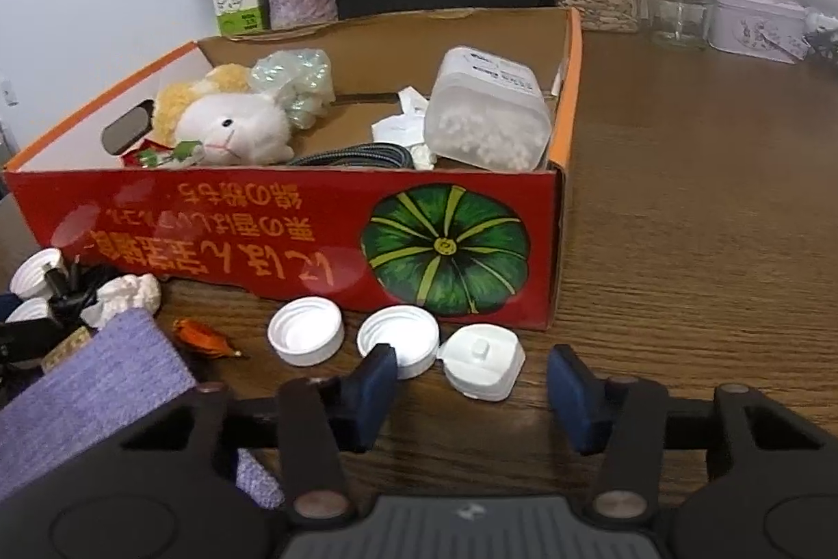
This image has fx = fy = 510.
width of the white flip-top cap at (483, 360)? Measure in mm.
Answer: 29 mm
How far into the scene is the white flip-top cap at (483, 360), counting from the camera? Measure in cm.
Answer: 17.2 cm
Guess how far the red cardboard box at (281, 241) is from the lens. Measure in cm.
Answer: 18.5 cm
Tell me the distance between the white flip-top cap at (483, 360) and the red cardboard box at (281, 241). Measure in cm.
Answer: 8.8 cm
